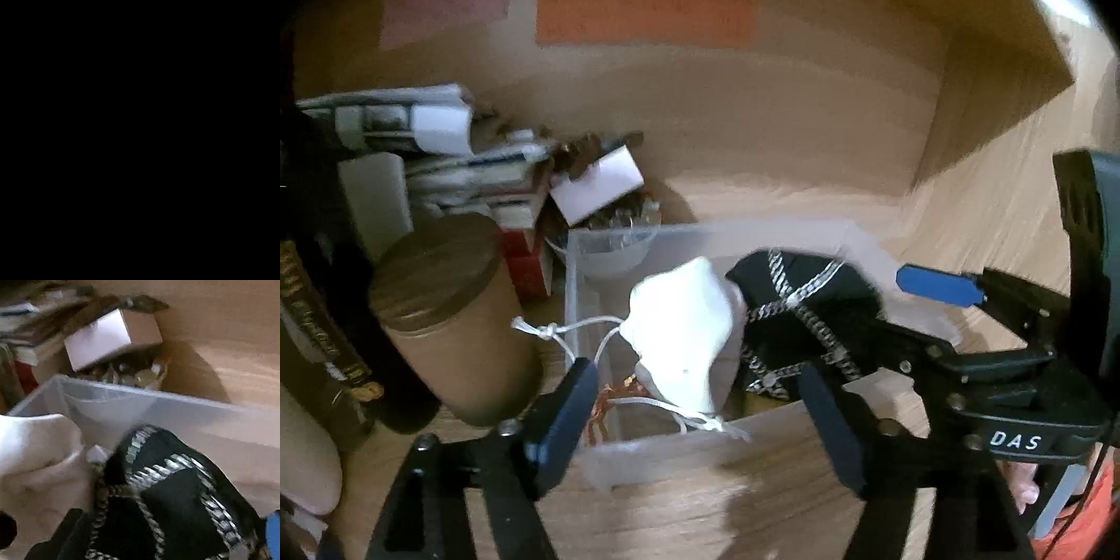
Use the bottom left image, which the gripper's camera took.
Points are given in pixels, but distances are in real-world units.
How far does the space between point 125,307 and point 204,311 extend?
0.080 metres

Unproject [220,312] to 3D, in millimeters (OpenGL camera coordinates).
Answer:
(77, 107, -277)

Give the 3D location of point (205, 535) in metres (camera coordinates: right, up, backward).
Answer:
(0.027, -0.049, -0.119)

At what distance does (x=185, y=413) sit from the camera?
220 millimetres

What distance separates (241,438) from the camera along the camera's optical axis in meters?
0.209

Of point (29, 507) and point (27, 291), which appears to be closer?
point (29, 507)

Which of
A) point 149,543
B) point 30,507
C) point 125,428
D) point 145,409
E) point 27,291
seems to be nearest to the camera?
point 149,543

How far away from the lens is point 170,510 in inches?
5.25

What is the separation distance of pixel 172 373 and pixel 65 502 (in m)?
0.213

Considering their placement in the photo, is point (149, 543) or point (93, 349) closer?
point (149, 543)

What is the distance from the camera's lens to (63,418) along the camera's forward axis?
0.173 metres

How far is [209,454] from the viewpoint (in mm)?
232

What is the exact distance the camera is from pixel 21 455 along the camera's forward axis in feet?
0.490

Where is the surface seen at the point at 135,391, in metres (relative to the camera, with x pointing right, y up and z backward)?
(-0.004, 0.022, -0.232)

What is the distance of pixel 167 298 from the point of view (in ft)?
0.967

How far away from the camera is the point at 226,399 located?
32.6 centimetres

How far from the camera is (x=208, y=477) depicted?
5.11 inches

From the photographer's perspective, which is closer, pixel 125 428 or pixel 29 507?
pixel 29 507

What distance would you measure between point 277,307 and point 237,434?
0.135 meters

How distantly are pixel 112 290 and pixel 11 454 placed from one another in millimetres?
236

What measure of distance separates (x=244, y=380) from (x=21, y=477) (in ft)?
0.794

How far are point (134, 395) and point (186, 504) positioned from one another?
12.1 cm

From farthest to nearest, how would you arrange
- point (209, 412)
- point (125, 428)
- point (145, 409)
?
1. point (125, 428)
2. point (145, 409)
3. point (209, 412)
